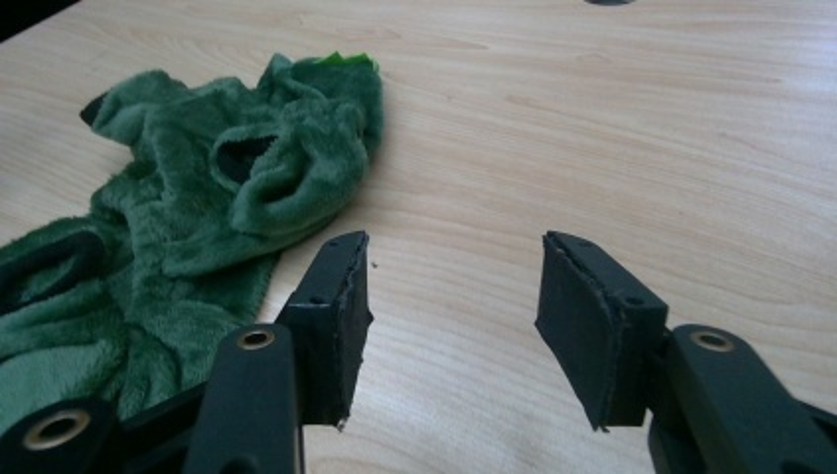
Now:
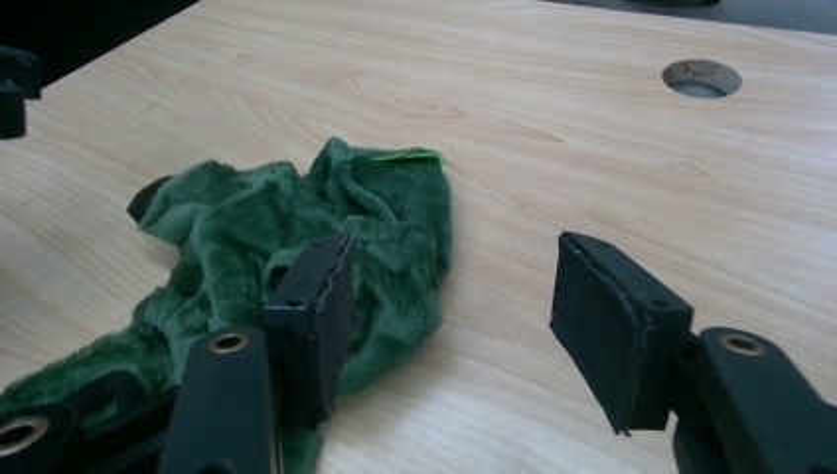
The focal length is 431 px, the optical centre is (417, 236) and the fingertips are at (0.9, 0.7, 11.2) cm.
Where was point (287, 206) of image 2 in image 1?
[233, 107]
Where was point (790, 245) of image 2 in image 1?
[677, 105]
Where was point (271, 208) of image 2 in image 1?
[218, 108]
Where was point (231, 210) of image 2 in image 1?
[180, 107]
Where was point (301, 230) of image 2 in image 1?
[246, 123]
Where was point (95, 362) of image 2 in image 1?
[56, 229]
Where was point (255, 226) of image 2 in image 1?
[202, 120]
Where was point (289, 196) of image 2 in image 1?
[235, 100]
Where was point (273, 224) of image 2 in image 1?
[219, 119]
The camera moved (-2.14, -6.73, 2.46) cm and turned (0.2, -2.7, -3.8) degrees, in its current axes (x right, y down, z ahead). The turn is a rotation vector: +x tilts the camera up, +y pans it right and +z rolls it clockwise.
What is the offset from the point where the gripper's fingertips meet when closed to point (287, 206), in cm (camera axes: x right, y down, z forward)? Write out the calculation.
Match in image 1: (233, 107)
Lens distortion: small
With the camera's turn undone = (233, 107) rotated by (-0.2, 2.7, 3.8) degrees = (265, 100)
Disparity in y = 100 - 206 = -106 px
Pixels from centre = 100 - 236 = -136 px
Depth = (focal length × move down - pixels from centre × move ahead) / disparity = (431 × (-6.73) - (-136) × 2.46) / (-106) = (-2900.63 - (-334.56)) / (-106) = -2566.07 / (-106) = 24.2 cm
Right of the camera = (x - centre x) × depth / focal length = (287 - 417) × 24.2 / 431 = -7.3 cm
Down from the camera = (y - centre y) × depth / focal length = (206 - 236) × 24.2 / 431 = -1.7 cm
Offset = (right, down, depth) - fingertips = (-7.3, -1.7, 24.2) - (0.9, 0.7, 11.2) = (-8.2, -2.4, 13.0) cm
Between the fingers? no
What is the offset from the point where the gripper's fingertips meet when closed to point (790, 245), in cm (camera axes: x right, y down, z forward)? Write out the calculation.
Match in image 1: (677, 105)
Lens distortion: small
With the camera's turn undone = (677, 105) rotated by (-0.2, 2.7, 3.8) degrees = (714, 121)
Disparity in y = 121 - 245 = -124 px
Pixels from centre = 121 - 236 = -115 px
Depth = (focal length × move down - pixels from centre × move ahead) / disparity = (431 × (-6.73) - (-115) × 2.46) / (-124) = (-2900.63 - (-282.9)) / (-124) = -2617.73 / (-124) = 21.1 cm
Right of the camera ≈ 18.5 cm
Down from the camera ≈ 0.5 cm
Offset = (right, down, depth) - fingertips = (18.5, 0.5, 21.1) - (0.9, 0.7, 11.2) = (17.6, -0.2, 9.9) cm
Between the fingers? no
